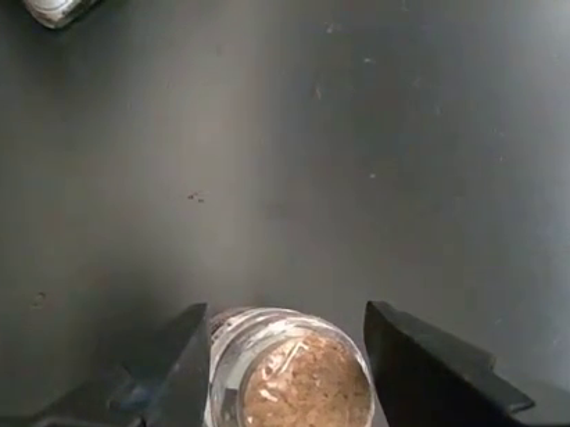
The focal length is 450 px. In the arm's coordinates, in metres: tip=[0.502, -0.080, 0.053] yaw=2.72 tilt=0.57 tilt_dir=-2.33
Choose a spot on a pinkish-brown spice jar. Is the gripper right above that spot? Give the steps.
Pinkish-brown spice jar: pixel (287, 402)
Going straight down, the gripper lands at: (285, 327)
Error right in the image ≈ -0.002 m
Error up in the image ≈ -0.016 m
Image right, in the arm's axes = (cos(yaw), sin(yaw)) = (cos(2.72), sin(2.72)) = (-0.912, 0.409)
Image up, in the arm's axes = (-sin(yaw), cos(yaw)) = (-0.409, -0.912)
Move = error right × image right + error up × image up = -0.002 × (-0.912, 0.409) + (-0.016) × (-0.409, -0.912) = (0.008, 0.014) m
Goal = tip + move = (0.502, -0.080) + (0.008, 0.014) = (0.510, -0.066) m
Distance to move = √(0.008² + 0.014²) = 0.016 m
Lined up (within 0.02 m)? 0.016 < 0.02, so yes
